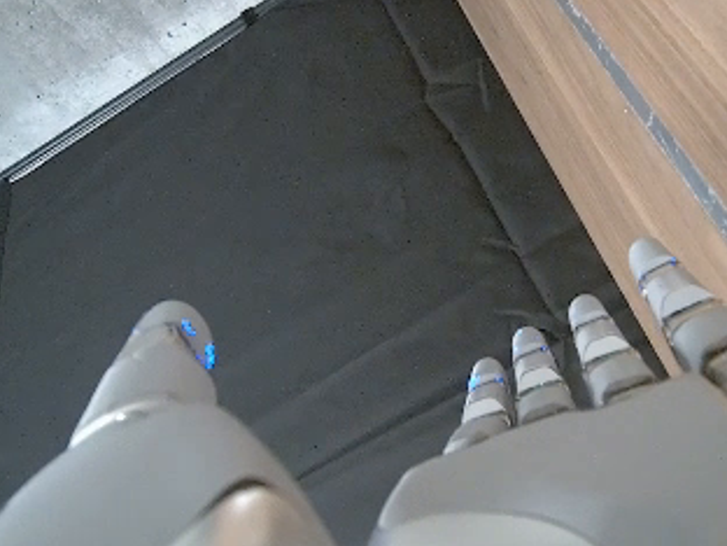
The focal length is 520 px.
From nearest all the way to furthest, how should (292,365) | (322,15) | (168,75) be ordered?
(292,365), (322,15), (168,75)

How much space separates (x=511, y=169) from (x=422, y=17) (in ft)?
1.046

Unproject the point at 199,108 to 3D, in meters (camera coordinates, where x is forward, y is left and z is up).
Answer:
(0.942, 0.260, 0.250)

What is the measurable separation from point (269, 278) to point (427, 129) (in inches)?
10.74

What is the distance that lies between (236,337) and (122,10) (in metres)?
0.628

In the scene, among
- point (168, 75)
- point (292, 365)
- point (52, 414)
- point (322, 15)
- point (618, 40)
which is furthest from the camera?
point (168, 75)

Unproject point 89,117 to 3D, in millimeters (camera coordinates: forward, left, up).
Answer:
(1073, 481, 258)

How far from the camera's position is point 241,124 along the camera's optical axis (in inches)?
34.33

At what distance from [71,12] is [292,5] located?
1.180 ft

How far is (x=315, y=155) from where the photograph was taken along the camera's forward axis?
764 millimetres

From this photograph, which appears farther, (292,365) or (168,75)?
(168,75)

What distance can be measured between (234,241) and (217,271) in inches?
1.75

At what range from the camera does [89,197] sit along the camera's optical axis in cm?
96.2

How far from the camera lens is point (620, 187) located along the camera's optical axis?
0.360 meters

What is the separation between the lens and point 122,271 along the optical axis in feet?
2.742

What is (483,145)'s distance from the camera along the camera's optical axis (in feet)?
2.089

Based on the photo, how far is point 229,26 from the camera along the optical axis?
100.6 cm

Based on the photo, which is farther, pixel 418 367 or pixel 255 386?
pixel 255 386

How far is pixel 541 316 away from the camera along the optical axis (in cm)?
50.7

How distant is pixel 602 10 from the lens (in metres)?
0.277

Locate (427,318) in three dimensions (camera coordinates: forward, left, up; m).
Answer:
(0.568, -0.074, -0.046)

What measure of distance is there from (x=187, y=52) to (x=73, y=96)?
22.6 centimetres
